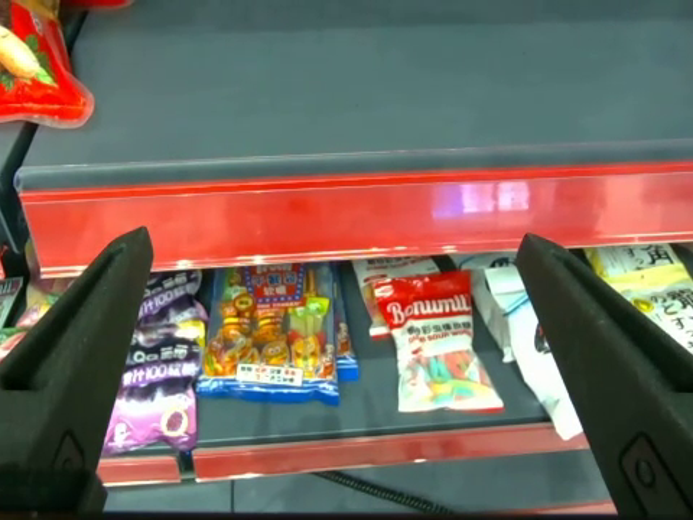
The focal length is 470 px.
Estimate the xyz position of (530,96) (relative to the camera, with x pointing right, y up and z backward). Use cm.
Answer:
(9.6, 8.6, -25.8)

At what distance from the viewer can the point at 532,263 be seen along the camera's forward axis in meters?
0.121

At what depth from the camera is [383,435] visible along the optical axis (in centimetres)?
33.7

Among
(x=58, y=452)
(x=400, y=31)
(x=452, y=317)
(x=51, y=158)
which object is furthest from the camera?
(x=452, y=317)

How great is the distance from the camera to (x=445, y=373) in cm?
37.0

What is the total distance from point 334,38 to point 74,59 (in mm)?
153

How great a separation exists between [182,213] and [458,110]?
0.482ft

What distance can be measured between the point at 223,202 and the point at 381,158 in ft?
0.248

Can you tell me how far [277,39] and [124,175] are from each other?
13.2 cm

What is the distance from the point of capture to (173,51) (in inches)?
10.54

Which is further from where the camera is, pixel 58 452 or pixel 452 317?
pixel 452 317

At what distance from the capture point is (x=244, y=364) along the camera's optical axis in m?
0.358

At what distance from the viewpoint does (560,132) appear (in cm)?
24.1

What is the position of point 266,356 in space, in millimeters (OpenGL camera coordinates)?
(-63, -75, -363)

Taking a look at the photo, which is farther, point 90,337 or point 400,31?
point 400,31

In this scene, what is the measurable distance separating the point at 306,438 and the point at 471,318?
0.534 feet

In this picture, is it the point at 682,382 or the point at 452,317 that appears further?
the point at 452,317

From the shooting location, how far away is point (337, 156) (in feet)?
0.720

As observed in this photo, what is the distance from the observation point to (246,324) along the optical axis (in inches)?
15.65

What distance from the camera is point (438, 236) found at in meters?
0.233

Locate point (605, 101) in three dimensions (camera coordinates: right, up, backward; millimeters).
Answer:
(134, 82, -259)

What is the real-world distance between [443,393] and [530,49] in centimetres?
23.8

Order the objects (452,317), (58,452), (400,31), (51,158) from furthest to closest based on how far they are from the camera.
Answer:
(452,317) → (400,31) → (51,158) → (58,452)
